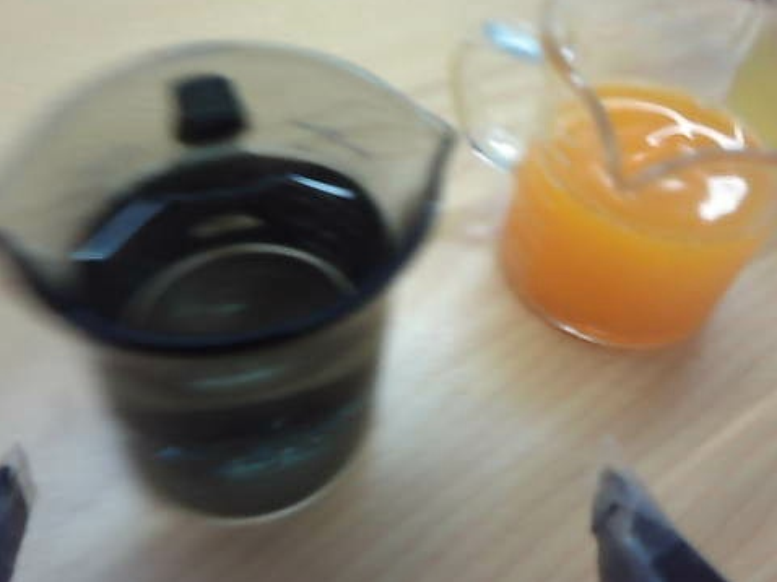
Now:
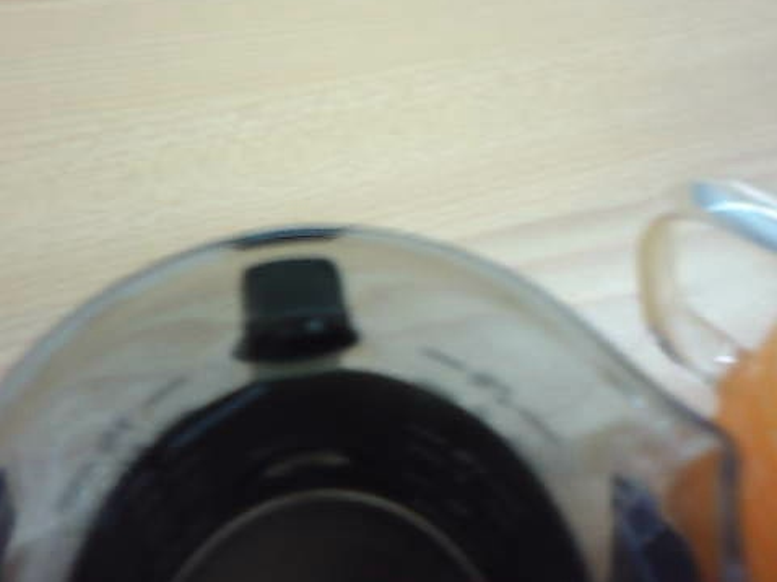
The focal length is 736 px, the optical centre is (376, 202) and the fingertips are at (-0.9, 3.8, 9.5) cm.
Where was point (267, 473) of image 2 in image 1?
[200, 232]
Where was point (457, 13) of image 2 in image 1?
out of view
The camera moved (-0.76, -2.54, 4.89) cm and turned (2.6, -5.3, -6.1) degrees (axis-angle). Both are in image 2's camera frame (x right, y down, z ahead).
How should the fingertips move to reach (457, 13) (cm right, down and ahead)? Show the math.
In image 1: out of view, so can't triangulate
Depth by eye ~ 22.2 cm
Right of the camera = (x - centre x) * depth / focal length = (457 - 376) * 22.2 / 736 = 2.4 cm
Down from the camera = (y - centre y) * depth / focal length = (13 - 202) * 22.2 / 736 = -5.7 cm
Offset = (right, down, depth) - fingertips = (2.4, -5.7, 22.2) - (-0.9, 3.8, 9.5) = (3.3, -9.5, 12.7) cm
Would the fingertips close on that exact spot? no
